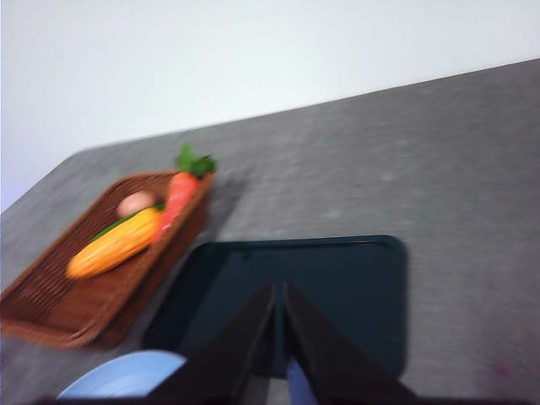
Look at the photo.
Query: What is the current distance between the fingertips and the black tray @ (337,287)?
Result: Approximately 26.5 cm.
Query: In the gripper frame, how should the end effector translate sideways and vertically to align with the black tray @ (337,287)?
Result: It's 6.0 cm to the right and 14.3 cm down in the gripper's frame.
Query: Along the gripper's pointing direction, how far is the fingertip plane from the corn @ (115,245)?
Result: 33.7 cm ahead.
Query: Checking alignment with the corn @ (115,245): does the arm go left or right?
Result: For the corn @ (115,245), it's left.
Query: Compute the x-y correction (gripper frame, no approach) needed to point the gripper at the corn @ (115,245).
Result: The in-plane displacement from the gripper axis to the corn @ (115,245) amounts to 20.9 cm to the left and 16.0 cm down.
